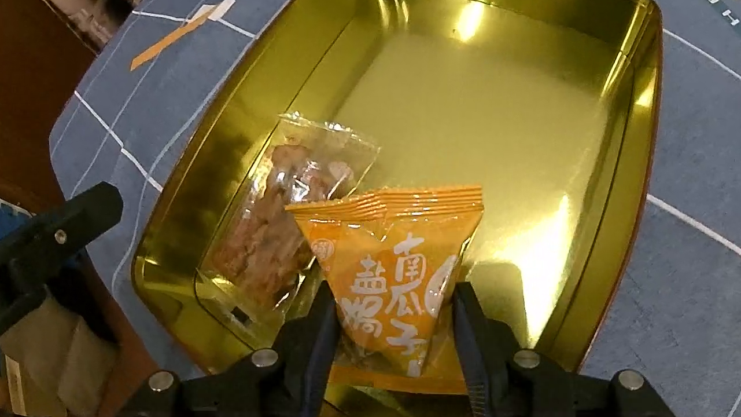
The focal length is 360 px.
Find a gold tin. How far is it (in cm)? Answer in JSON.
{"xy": [505, 68], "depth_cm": 17.8}
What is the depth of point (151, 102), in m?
0.217
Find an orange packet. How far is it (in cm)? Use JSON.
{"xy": [389, 251], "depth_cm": 11.3}
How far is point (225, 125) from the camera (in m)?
0.157
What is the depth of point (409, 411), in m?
0.133
